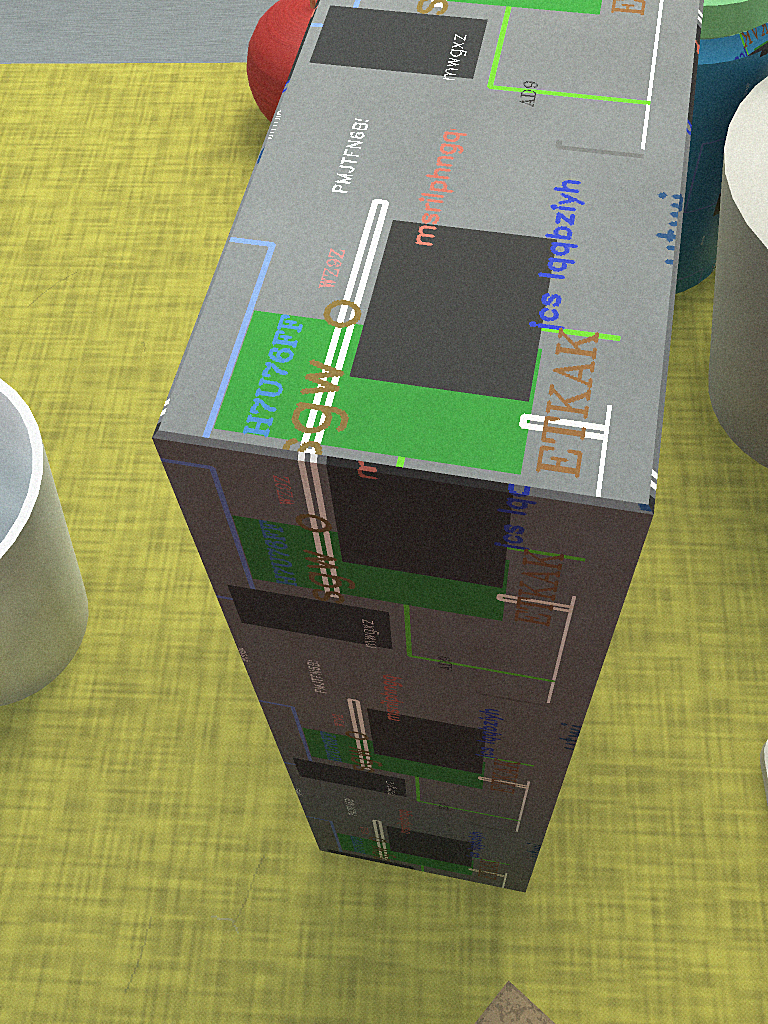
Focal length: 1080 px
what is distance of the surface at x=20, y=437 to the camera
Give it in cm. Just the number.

32.5

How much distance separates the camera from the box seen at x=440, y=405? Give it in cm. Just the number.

13.8

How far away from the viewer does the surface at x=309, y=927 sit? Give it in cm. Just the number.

32.1

